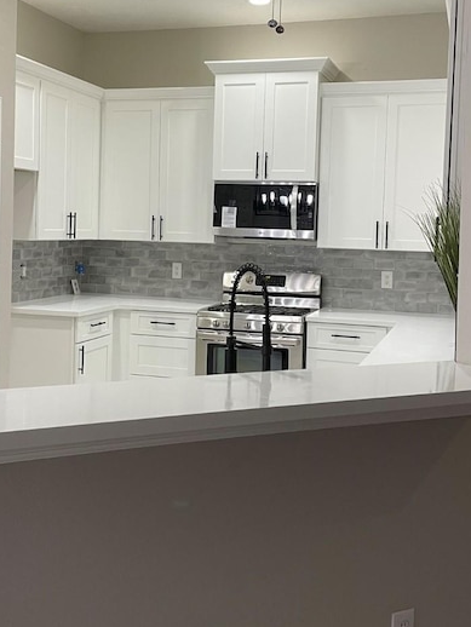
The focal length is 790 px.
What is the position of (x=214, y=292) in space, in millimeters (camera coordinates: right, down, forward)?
(-156, -163, 6002)

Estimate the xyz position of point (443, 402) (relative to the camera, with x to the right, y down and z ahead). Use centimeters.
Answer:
(51, 22, 198)

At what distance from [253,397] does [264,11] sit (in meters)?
4.15

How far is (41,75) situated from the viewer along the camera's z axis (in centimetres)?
487

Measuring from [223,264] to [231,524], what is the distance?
162 inches

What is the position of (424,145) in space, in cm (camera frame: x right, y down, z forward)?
(122, -109, 509)

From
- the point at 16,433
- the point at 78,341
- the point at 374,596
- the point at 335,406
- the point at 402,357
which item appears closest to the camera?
the point at 16,433

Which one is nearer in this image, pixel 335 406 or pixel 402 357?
pixel 335 406

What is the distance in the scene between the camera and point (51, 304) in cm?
544

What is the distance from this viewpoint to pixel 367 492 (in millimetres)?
2132

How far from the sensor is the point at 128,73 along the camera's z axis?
604 cm

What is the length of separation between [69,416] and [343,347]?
3.62 metres

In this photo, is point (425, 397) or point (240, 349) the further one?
point (240, 349)

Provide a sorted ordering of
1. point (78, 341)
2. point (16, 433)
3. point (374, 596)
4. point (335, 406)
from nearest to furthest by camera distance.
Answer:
point (16, 433), point (335, 406), point (374, 596), point (78, 341)

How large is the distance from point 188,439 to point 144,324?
385 centimetres

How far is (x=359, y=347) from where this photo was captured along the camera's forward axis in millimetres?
5096

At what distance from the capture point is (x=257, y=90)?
5.29m

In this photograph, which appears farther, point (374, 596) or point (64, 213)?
point (64, 213)

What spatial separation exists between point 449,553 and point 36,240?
3.70 meters

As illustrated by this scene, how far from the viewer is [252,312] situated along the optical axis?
5.44 meters

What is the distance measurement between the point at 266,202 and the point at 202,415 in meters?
3.77

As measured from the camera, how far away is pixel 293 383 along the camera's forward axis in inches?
80.5

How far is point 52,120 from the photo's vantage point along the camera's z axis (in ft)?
16.7
